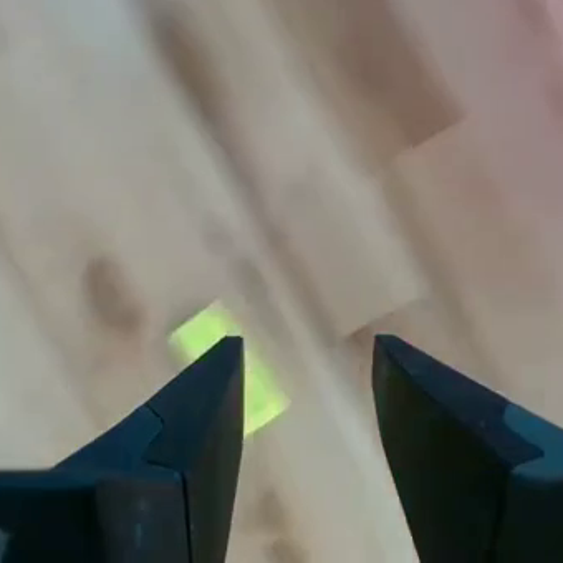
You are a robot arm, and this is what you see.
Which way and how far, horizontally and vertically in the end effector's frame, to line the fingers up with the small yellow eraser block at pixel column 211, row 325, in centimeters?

3.0 cm left, then 3.6 cm down

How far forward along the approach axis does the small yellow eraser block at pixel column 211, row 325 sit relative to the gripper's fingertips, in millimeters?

about 86 mm

